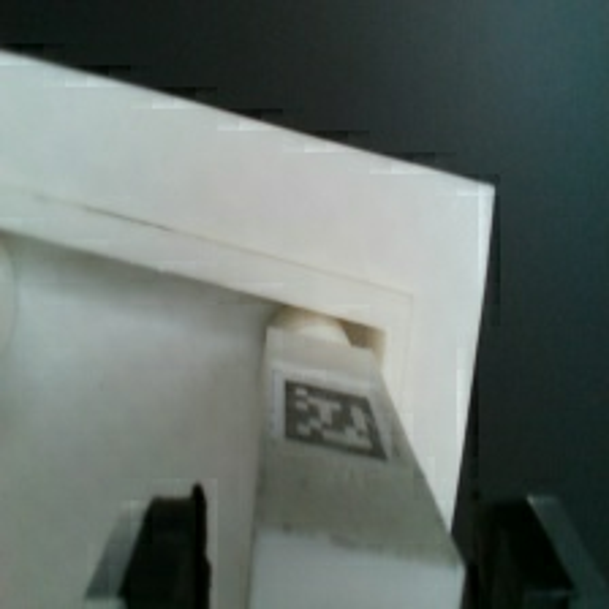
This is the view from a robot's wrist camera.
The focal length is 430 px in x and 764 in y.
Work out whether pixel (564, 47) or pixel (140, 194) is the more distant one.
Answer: pixel (564, 47)
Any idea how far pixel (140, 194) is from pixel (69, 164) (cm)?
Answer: 1.8
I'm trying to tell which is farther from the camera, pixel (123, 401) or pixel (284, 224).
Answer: pixel (123, 401)
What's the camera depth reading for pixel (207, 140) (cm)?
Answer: 11.3
